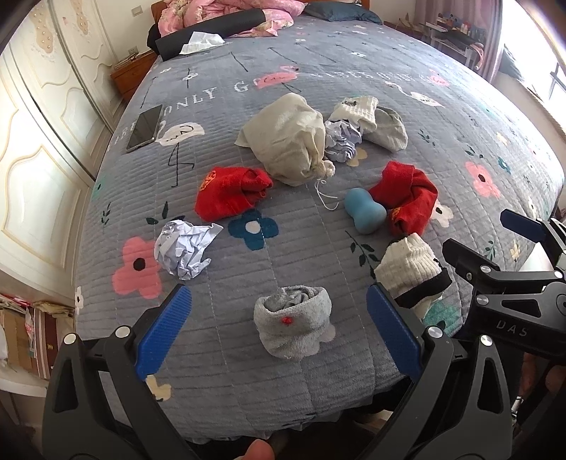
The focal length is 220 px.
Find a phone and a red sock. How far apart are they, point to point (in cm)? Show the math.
Phone: pixel (145, 127), depth ≈ 39.7 cm
Red sock: pixel (230, 191), depth ≈ 23.3 cm
Difference across the image ≈ 31.2 cm
Depth difference = 39.7 − 23.3 = 16.4 cm
Distance = √(difference across the image² + depth difference²) = √(31.2² + 16.4²) = 35.2 cm
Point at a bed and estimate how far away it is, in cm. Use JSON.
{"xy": [436, 127], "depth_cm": 33.6}
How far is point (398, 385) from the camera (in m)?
0.168
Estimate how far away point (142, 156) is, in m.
0.350
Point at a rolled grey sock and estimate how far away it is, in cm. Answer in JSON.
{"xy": [292, 323], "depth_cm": 16.1}
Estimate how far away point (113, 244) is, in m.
0.260
